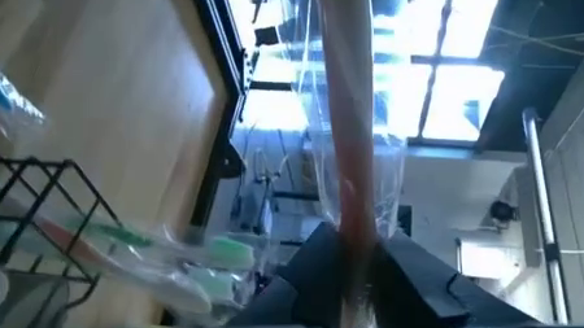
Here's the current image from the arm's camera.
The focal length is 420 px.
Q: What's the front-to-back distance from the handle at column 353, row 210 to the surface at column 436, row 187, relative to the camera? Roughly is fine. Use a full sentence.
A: The depth gap between the handle at column 353, row 210 and the farther surface at column 436, row 187 is 197 inches.
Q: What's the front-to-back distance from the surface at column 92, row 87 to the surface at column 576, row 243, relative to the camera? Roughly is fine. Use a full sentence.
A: The depth gap between the surface at column 92, row 87 and the farther surface at column 576, row 243 is 133 inches.
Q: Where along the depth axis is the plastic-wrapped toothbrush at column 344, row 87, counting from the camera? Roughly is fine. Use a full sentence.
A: From where the picture was taken, the plastic-wrapped toothbrush at column 344, row 87 is about 3 inches away.
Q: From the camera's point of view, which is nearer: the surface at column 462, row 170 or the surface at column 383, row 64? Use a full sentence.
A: Between the surface at column 462, row 170 and the surface at column 383, row 64, the one more in the foreground is the surface at column 383, row 64.
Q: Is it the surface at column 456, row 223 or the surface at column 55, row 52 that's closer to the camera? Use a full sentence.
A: Of the surface at column 456, row 223 and the surface at column 55, row 52, the camera is closer to the surface at column 55, row 52.
